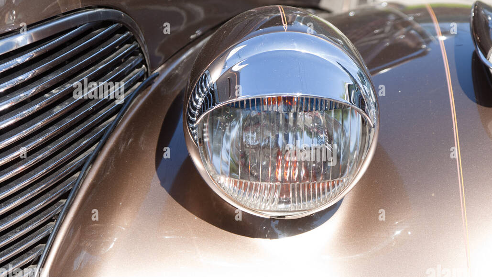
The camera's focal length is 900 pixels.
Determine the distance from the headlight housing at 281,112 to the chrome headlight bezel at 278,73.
Around 4.7 centimeters.
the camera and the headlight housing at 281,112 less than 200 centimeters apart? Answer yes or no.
Yes
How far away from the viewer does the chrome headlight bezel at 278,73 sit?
Around 107.8 centimeters.
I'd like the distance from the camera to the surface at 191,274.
I'd estimate 114.9 centimeters.
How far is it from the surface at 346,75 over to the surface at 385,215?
Best guess: 20.7 centimeters.
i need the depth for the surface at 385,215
Close to 119.7 centimeters.
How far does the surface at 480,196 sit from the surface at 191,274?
Approximately 39.2 centimeters.
